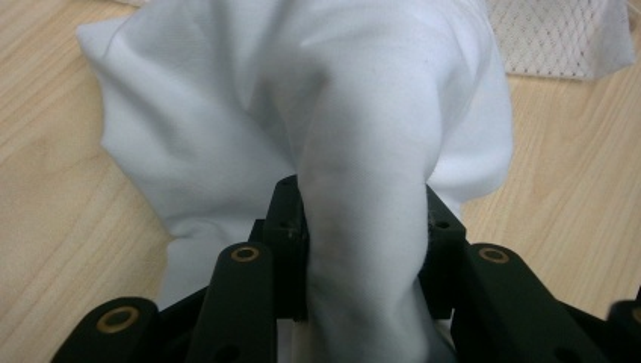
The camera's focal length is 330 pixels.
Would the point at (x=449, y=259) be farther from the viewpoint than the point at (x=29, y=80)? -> nope
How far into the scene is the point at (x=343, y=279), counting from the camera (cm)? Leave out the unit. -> 6.9
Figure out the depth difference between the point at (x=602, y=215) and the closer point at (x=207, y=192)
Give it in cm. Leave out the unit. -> 5.8
